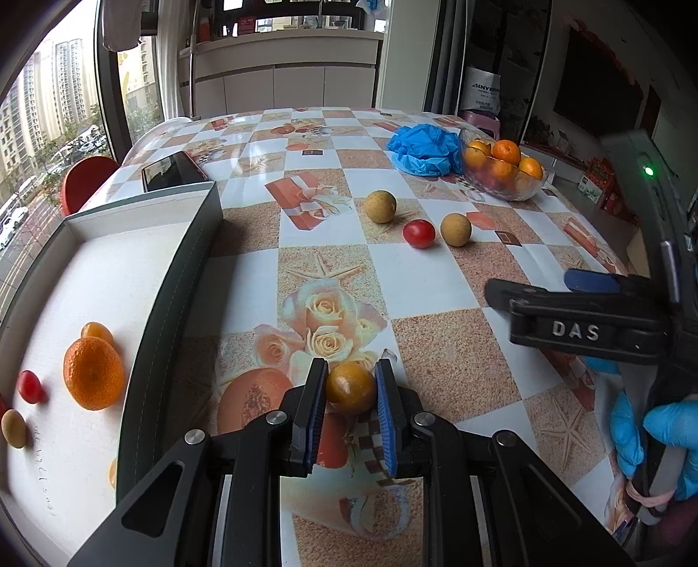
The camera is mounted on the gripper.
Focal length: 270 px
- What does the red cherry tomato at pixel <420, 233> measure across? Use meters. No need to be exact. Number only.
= 0.02
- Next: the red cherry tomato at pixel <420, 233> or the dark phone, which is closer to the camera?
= red cherry tomato
